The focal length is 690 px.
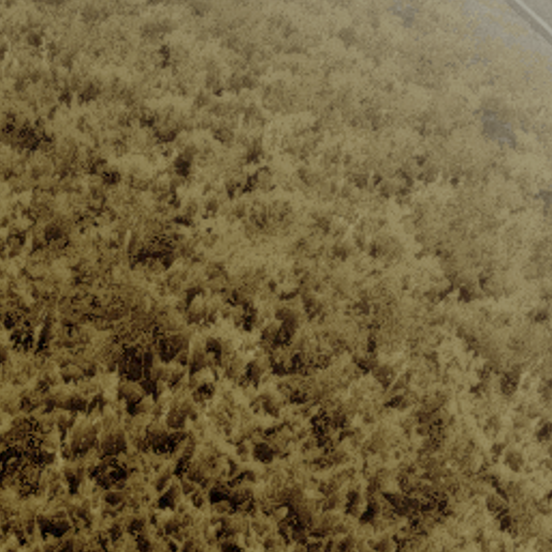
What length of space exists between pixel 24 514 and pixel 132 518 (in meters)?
0.60

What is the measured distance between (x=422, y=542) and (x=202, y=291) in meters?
2.51

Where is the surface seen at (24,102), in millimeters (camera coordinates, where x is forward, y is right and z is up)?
(6325, -2204, 1590)

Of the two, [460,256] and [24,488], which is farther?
[460,256]

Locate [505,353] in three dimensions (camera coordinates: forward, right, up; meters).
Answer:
(6.54, 2.18, -0.70)

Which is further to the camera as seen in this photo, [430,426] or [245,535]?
[430,426]

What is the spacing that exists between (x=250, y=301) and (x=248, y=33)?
439 centimetres

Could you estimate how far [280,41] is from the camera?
915 centimetres

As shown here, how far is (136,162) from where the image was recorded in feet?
21.0

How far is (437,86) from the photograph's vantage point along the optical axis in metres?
9.70

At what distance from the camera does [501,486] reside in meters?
5.28

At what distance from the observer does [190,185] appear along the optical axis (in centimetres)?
674

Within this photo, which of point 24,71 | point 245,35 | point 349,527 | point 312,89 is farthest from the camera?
point 245,35

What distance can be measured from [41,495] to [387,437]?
2.17 m

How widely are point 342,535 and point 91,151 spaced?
4.00 metres

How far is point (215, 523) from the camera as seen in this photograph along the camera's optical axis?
5033mm

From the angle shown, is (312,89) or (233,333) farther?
(312,89)

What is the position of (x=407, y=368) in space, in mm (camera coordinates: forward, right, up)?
(6047, 1138, -737)

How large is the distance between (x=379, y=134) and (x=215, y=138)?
6.84 feet

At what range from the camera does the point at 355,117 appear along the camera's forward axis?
865 cm

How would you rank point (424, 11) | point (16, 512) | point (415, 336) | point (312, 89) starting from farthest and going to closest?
point (424, 11) > point (312, 89) > point (415, 336) > point (16, 512)

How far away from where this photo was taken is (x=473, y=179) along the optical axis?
7999 millimetres

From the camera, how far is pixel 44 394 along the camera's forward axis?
5.13m
